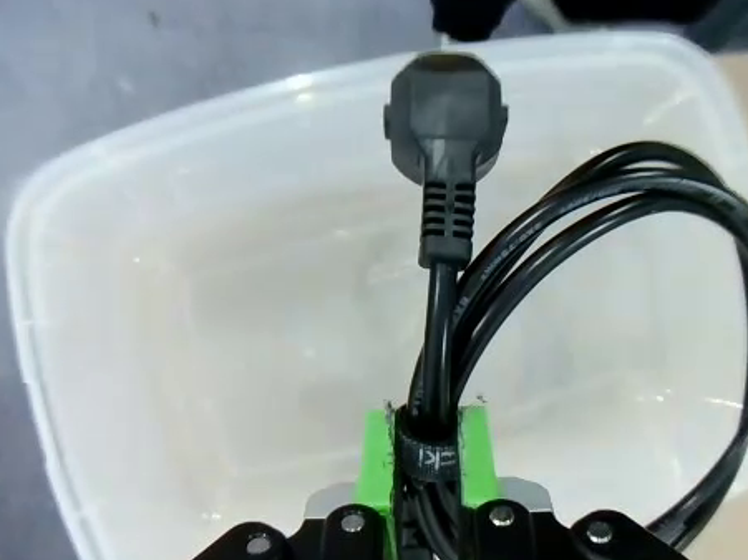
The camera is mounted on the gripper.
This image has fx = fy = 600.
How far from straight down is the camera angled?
~4°.
